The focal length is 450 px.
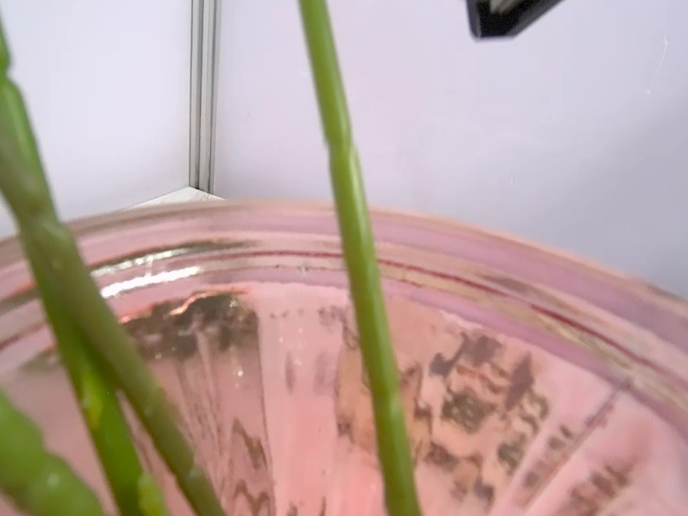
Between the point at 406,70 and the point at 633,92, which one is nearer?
the point at 633,92

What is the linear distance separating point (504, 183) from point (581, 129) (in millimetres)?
105

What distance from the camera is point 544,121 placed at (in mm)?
613

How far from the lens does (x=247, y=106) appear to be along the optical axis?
0.77 m

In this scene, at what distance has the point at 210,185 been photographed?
2.747ft

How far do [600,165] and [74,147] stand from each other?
0.66 metres

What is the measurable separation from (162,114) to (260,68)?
0.18m

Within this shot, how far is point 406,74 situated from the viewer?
26.05 inches

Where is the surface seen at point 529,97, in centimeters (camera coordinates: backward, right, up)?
(-61.2, 23.2, 18.9)

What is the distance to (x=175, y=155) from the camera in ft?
2.38

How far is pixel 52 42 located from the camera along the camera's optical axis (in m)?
0.49

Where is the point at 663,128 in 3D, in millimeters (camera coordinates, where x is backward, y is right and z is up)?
(-571, 368, 138)

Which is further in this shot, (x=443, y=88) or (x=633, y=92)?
(x=443, y=88)

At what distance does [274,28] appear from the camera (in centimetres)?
71.7

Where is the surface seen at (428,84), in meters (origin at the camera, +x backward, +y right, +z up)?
(-0.654, 0.112, 0.222)

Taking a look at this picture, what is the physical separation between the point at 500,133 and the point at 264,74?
37.9 centimetres

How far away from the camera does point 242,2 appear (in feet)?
2.37

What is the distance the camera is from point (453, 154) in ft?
2.19

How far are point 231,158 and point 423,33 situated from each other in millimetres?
375

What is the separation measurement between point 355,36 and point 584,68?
11.74 inches
